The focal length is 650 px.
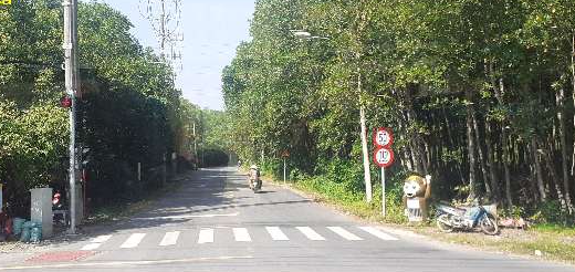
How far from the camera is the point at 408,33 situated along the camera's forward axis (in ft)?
65.4

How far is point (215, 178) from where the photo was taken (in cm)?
5986

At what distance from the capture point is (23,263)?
45.7ft

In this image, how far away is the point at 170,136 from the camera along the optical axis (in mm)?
51818

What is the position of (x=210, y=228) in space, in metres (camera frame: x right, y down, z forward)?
(-2.43, 2.92, 20.48)

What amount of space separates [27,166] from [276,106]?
77.7ft

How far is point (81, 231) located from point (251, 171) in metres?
18.8

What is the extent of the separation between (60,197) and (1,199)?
459cm

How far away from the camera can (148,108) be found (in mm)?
38978

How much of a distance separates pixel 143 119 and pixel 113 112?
5292mm

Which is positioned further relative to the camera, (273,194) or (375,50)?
(273,194)

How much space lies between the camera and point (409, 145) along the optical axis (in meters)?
28.1

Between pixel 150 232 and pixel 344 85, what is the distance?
364 inches

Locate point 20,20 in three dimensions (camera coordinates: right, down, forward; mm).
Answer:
(-11702, -5062, 28614)

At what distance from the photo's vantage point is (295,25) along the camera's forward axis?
34298 millimetres

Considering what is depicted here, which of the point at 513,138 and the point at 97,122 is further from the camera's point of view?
the point at 97,122

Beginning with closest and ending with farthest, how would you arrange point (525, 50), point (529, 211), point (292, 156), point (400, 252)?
point (400, 252) < point (525, 50) < point (529, 211) < point (292, 156)

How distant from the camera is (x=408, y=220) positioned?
71.2 ft

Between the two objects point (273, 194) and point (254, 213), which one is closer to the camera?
point (254, 213)

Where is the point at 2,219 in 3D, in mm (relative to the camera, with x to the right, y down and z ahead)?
(-8817, 2585, 20079)

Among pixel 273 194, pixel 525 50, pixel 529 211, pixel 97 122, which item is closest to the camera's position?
pixel 525 50

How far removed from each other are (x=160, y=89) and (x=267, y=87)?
30.6 feet

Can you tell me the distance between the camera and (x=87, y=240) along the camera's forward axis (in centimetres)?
1860
